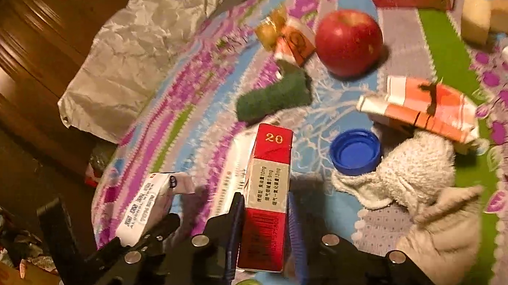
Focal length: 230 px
Looking at the green scrubber and the apple, the one further back is the green scrubber.
The true width of the red cigarette box is 2.3 cm.
The distance from the camera to the red cigarette box is 11.8 cm.
